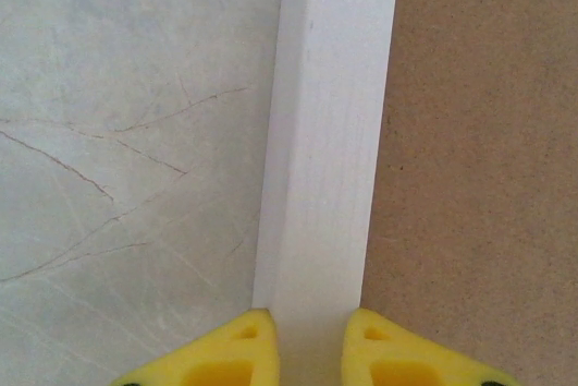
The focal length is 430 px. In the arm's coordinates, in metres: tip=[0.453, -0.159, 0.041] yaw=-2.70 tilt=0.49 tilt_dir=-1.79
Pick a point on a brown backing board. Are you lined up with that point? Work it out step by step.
Brown backing board: at (515, 239)
Where the gripper would land: (310, 337)
Gap right in the picture ≈ 0.071 m
Gap up in the picture ≈ 0.013 m
Picture right, in the arm's axes = (cos(yaw), sin(yaw)) = (cos(-2.70), sin(-2.70)) = (-0.904, -0.427)
Picture up, in the arm's axes = (-sin(yaw), cos(yaw)) = (0.427, -0.904)
Move = gap right × picture right + gap up × picture up = 0.071 × (-0.904, -0.427) + 0.013 × (0.427, -0.904) = (-0.059, -0.042) m
Target = tip + move = (0.453, -0.159) + (-0.059, -0.042) = (0.394, -0.201) m
Length of the move = √((-0.059)² + (-0.042)²) = 0.072 m
Lined up (within 0.02 m)? 0.072 ≥ 0.02, so no
